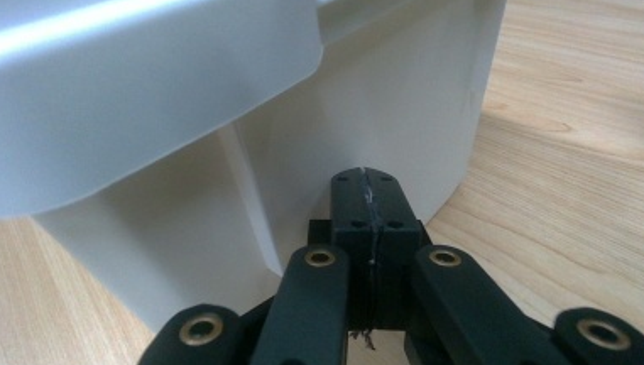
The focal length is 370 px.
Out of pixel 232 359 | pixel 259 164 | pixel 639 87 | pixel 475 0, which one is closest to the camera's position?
pixel 232 359

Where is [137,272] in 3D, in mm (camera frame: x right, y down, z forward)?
(-36, 18, 72)

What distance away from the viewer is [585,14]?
0.345 meters

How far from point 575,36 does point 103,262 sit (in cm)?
38.6

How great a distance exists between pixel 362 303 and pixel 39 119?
0.068 m

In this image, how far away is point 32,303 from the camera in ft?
0.583

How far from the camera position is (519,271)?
6.30 inches

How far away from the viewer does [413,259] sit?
0.073 metres

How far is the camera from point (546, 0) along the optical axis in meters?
0.382

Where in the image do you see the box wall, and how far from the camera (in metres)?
(372, 108), 0.095 metres

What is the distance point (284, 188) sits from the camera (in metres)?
0.085

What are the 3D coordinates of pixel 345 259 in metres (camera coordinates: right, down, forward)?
(0.005, 0.015, 0.071)

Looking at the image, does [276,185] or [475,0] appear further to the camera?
[475,0]

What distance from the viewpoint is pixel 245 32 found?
0.183 ft

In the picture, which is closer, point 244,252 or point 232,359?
point 232,359

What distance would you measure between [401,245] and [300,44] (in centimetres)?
4.5

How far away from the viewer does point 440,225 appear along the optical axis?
0.183 meters

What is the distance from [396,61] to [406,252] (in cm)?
4.9
